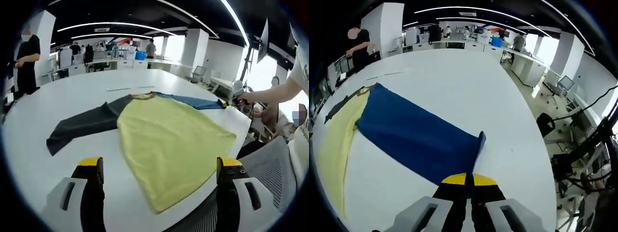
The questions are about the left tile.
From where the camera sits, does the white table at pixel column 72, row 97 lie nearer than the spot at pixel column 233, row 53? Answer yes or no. yes
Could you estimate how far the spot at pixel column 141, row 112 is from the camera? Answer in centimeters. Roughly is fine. 36
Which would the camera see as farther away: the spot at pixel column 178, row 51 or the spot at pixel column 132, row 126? spot at pixel column 178, row 51
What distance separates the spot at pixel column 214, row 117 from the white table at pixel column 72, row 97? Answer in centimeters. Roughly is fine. 72
